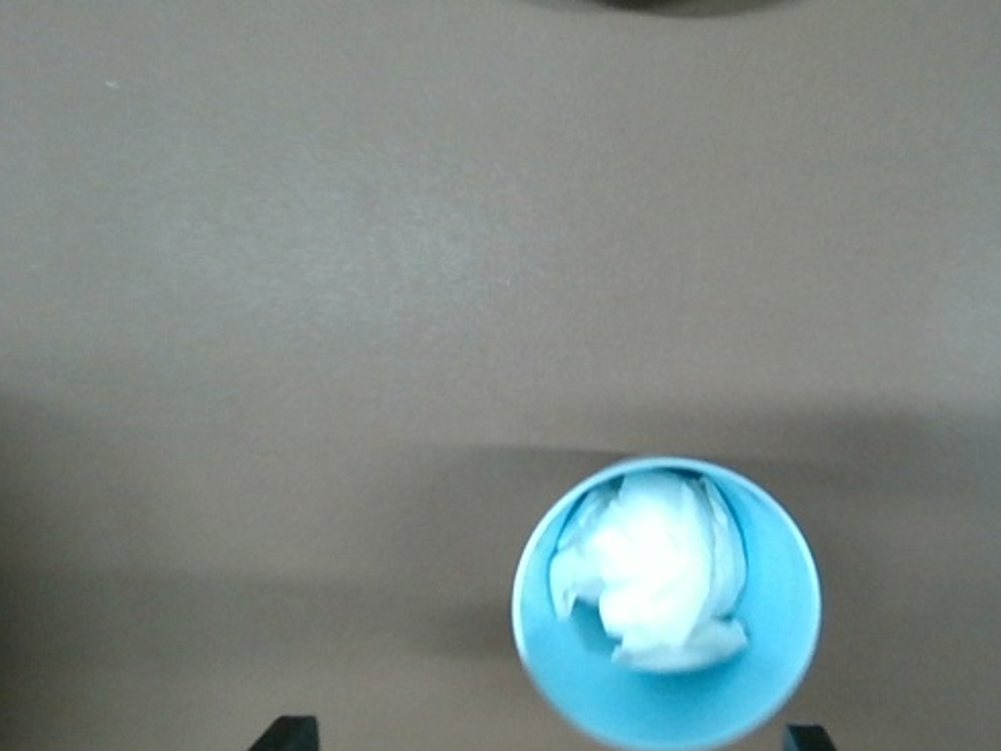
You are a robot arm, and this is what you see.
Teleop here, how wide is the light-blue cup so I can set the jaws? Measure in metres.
about 0.084 meters

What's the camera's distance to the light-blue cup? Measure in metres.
about 0.217 meters

